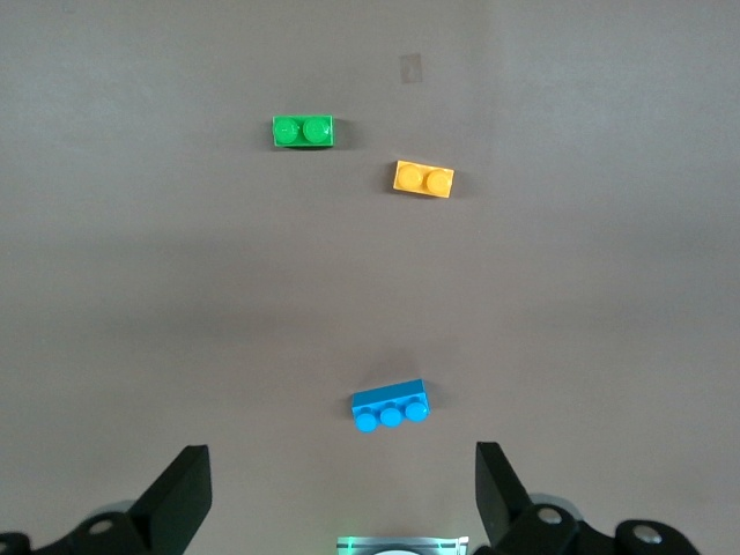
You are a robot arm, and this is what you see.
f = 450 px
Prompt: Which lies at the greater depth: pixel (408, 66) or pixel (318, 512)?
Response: pixel (318, 512)

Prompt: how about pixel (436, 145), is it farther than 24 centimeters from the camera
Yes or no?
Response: yes

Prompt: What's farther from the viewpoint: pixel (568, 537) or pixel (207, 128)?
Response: pixel (207, 128)

